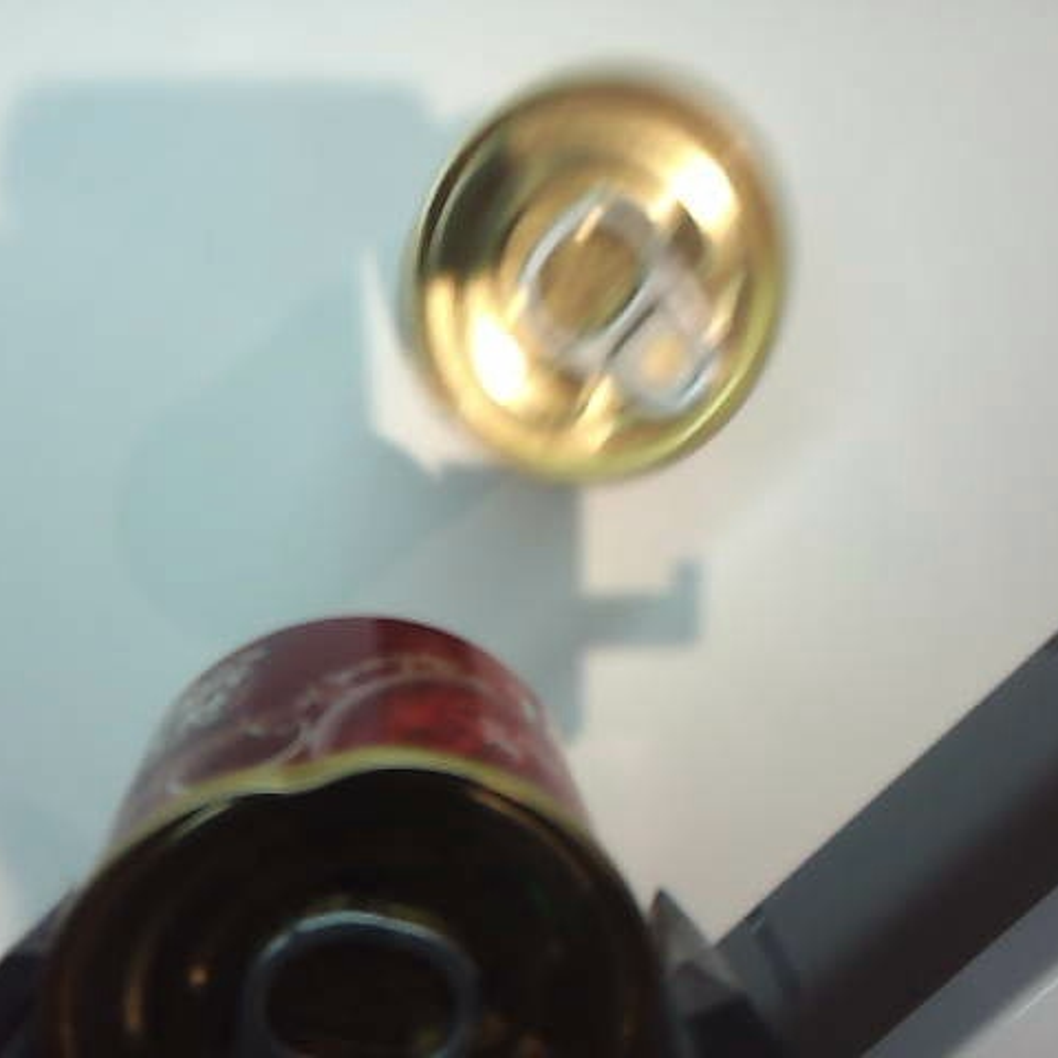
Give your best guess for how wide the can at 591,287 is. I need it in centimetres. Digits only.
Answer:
5.3
